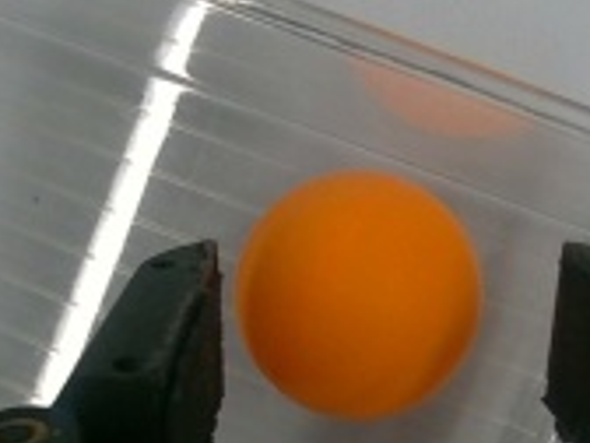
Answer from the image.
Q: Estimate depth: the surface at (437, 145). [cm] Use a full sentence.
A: Looking through the camera, the surface at (437, 145) is about 15.1 cm away.
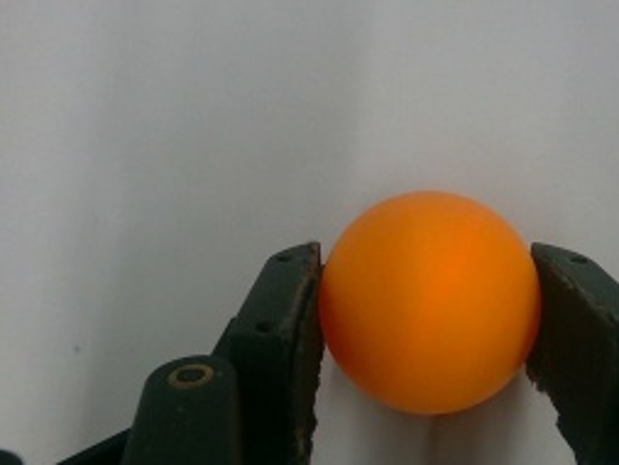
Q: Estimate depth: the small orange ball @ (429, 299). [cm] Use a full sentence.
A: Looking through the camera, the small orange ball @ (429, 299) is about 7.0 cm away.
